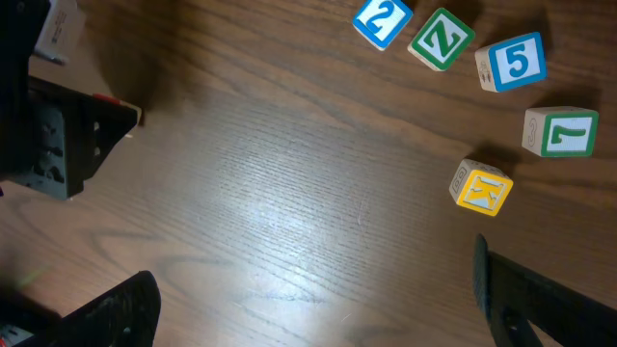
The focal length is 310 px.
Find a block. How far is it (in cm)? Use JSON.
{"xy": [511, 62], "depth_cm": 20.0}
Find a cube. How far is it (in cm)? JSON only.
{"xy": [560, 128], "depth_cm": 20.5}
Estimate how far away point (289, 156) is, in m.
0.286
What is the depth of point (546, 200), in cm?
25.0
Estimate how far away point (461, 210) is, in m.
0.267
